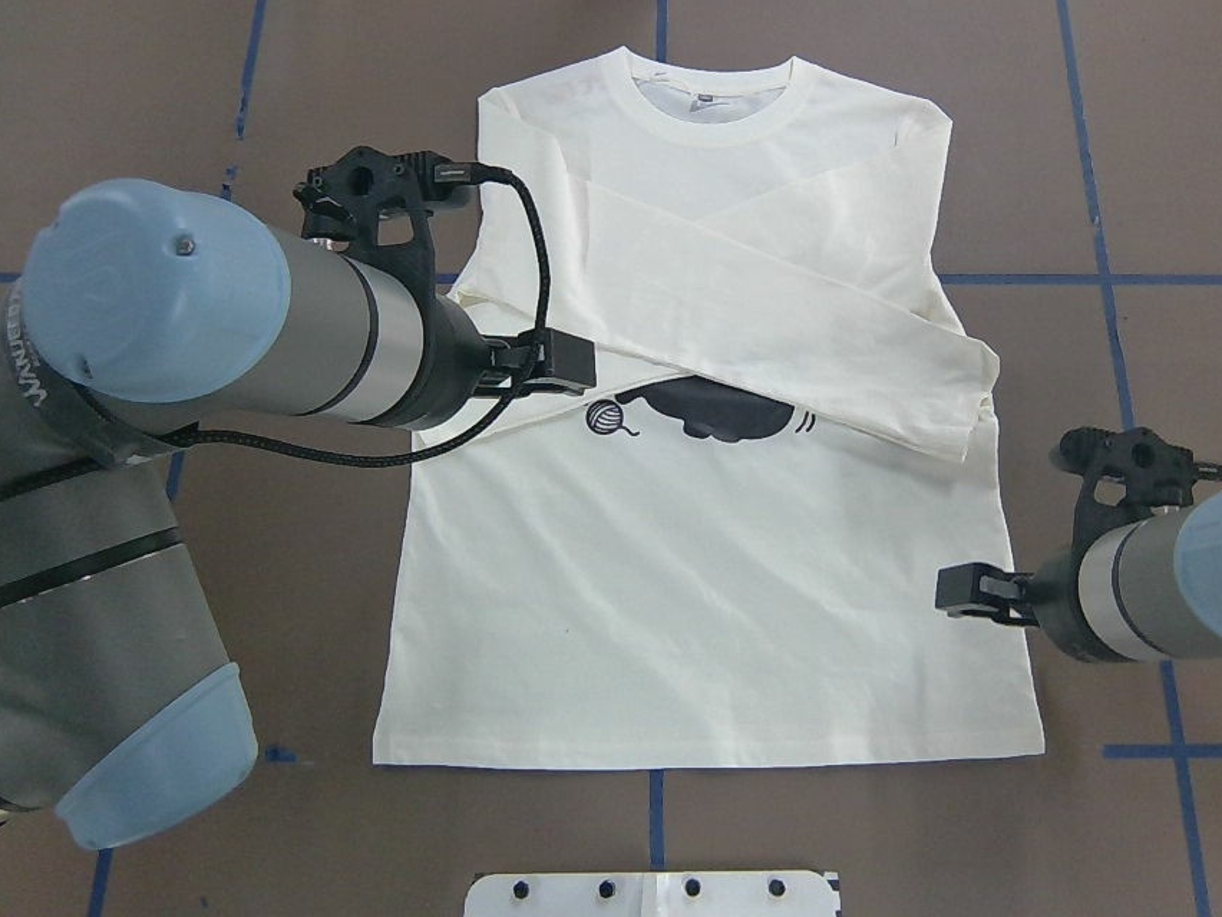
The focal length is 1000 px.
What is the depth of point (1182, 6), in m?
1.018
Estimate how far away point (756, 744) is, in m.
0.756
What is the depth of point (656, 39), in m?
0.988
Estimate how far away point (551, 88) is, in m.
0.966
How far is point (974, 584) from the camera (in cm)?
64.4
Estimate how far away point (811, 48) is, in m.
0.986
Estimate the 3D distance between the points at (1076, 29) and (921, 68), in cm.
16.5
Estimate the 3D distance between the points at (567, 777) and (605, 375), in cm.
32.1
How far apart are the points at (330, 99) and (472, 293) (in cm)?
26.1
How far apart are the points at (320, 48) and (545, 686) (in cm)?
65.0
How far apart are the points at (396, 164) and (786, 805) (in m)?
0.532
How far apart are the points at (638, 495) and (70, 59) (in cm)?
71.1
